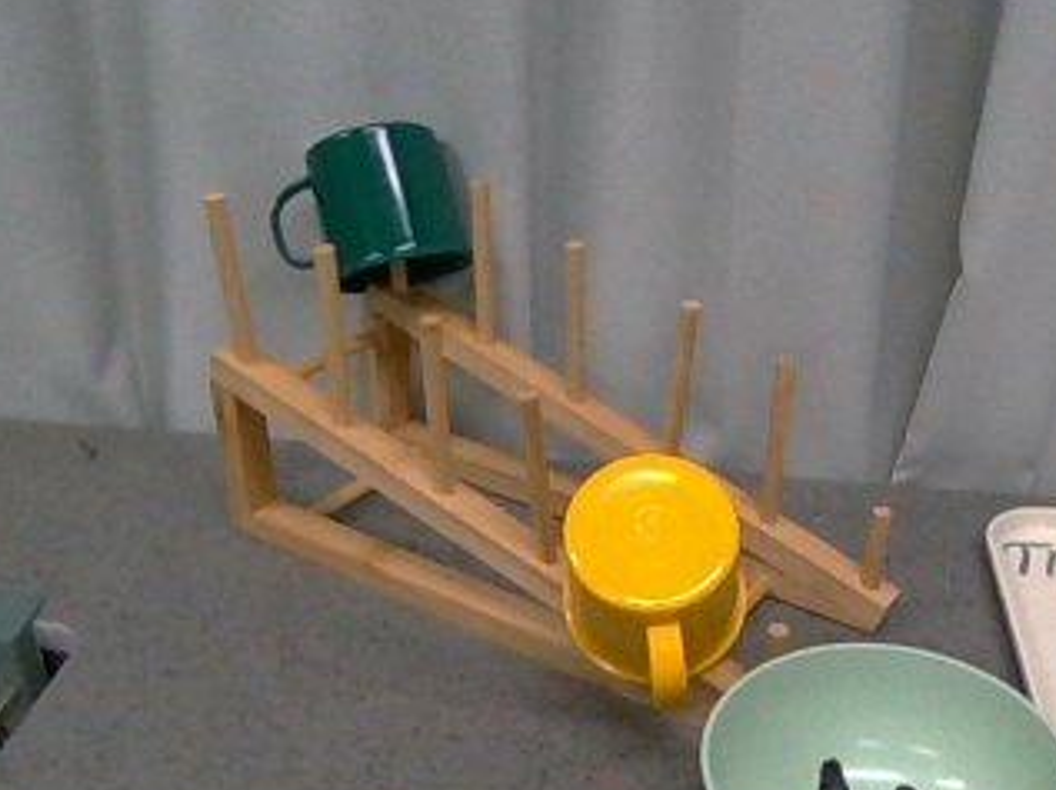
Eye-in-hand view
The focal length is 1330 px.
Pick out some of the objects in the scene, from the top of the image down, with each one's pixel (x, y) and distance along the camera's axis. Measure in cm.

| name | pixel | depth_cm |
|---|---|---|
| dark green mug | [384, 195] | 65.5 |
| wooden mug rack | [371, 401] | 72.8 |
| yellow mug | [654, 591] | 49.5 |

